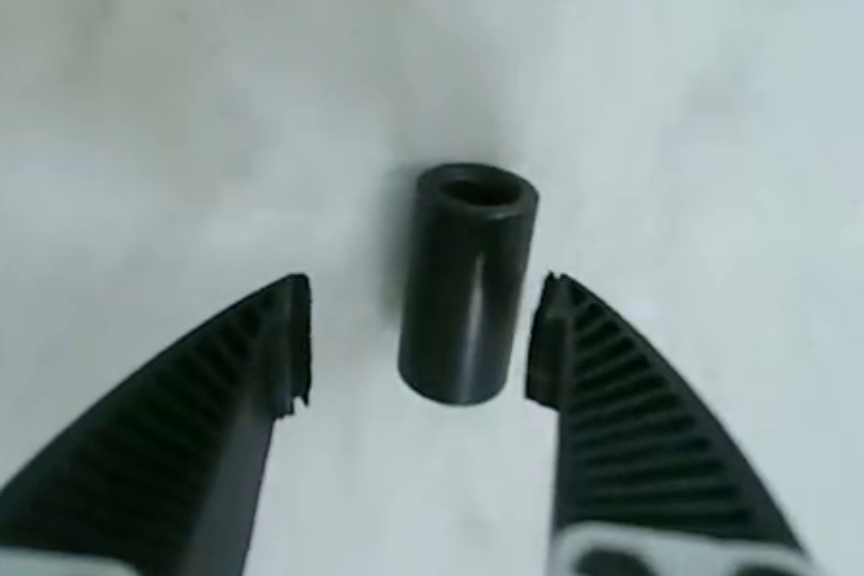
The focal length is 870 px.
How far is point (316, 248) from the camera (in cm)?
15.4
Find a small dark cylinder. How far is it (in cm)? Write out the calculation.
Position in the image: (466, 194)
Opposite edges: (453, 404), (480, 164)
Apparent size = √((480 − 453)² + (404 − 164)²) = 242 px
True size ≈ 4.0 cm
Distance = focal length × true size ÷ apparent size = 870 × 4.0 ÷ 242 = 14.4 cm
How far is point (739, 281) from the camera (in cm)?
15.8
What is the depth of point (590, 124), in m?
0.145
